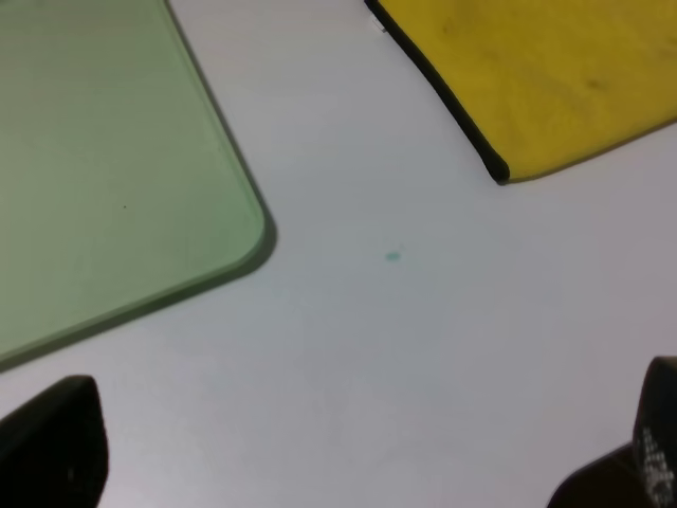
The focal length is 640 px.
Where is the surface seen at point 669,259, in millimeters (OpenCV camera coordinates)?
(206, 6, 404)

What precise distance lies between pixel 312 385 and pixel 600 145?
0.860ft

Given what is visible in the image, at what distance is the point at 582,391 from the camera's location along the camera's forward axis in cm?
36.4

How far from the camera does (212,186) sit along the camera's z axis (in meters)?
0.461

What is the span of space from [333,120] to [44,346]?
10.01 inches

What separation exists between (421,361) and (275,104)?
0.238m

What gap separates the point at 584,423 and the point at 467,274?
0.110m

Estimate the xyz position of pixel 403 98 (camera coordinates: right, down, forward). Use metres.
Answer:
(0.051, -0.117, 0.496)

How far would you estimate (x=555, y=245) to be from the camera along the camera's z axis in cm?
41.6

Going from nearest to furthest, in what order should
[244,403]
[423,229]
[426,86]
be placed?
1. [244,403]
2. [423,229]
3. [426,86]

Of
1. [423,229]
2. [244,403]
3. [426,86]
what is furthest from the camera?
[426,86]

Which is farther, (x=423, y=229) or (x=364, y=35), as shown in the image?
(x=364, y=35)

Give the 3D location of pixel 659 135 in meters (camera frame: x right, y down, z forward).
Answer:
(0.227, -0.081, 0.457)

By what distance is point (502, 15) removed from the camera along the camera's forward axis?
53.3cm

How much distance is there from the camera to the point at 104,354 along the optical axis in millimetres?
401

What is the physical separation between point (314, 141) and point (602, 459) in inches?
11.15

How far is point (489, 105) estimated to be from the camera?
1.581ft

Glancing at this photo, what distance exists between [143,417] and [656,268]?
0.322 meters

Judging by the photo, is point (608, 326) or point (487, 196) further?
point (487, 196)

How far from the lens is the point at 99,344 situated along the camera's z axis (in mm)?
404

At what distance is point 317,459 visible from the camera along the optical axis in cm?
35.6

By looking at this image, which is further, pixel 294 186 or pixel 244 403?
pixel 294 186

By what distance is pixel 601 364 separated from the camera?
1.218 feet
